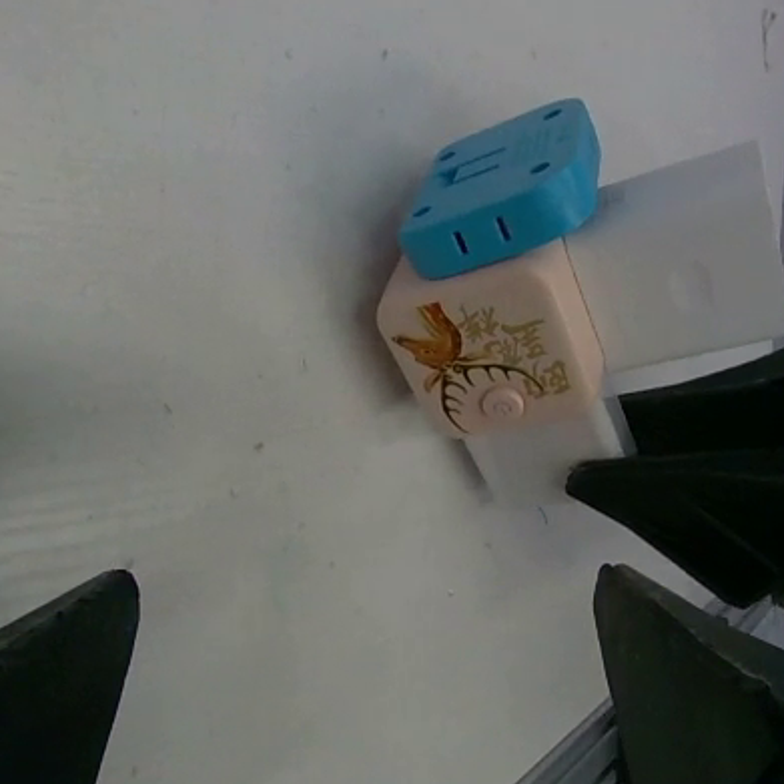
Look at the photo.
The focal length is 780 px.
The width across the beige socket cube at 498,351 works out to 0.060 metres.
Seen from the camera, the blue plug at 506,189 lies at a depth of 0.205 metres.
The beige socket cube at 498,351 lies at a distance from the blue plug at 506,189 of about 0.047 metres.
